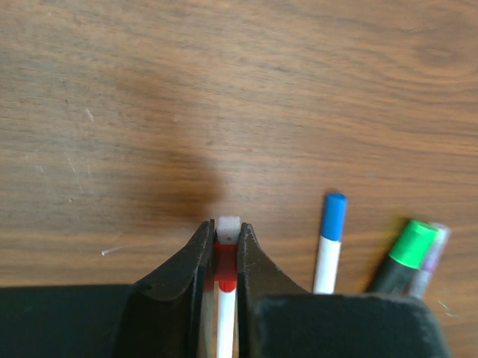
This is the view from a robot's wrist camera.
The arm's lateral step to align the jaws with the blue cap at [336, 201] is 68 mm right.
The side of the gripper that the green-capped black marker at [396, 272] is on is the right.
Laterally, the green cap at [414, 244] lies away from the gripper tips by 132 mm right.
Only counting the approach direction, the green-capped black marker at [396, 272] is forward of the fingertip plane by 12 mm.
